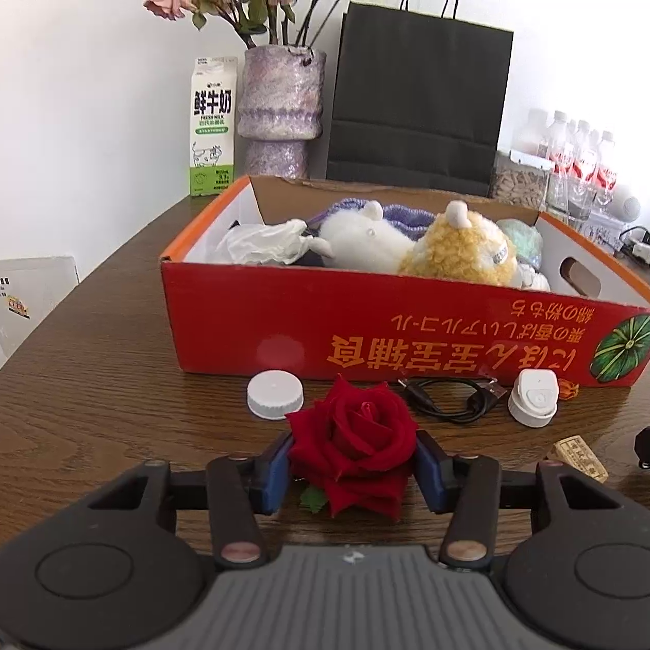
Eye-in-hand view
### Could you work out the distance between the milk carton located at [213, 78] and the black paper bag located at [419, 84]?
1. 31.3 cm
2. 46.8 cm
1

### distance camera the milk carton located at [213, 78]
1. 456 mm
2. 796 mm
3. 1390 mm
1

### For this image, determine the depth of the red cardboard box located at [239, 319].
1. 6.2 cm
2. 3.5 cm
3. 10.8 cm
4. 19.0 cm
4

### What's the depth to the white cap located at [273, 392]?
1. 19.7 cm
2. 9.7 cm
1

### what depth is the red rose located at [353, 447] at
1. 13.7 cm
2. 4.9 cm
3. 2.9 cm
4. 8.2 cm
1

